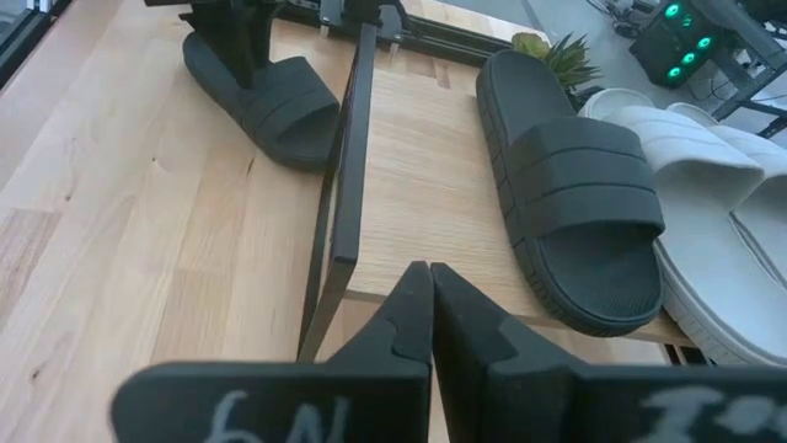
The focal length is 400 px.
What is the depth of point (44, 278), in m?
0.29
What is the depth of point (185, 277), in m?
0.32
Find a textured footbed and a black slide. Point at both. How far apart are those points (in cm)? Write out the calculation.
Textured footbed: pixel (588, 265), depth ≈ 22.8 cm
Black slide: pixel (581, 208), depth ≈ 21.9 cm
Gap in the image plane ≈ 3.3 cm
Depth gap = 22.8 − 21.9 = 0.9 cm
Total distance = √(gap in the image plane² + depth gap²) = √(3.3² + 0.9²) = 3.4 cm
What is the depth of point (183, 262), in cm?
32.8
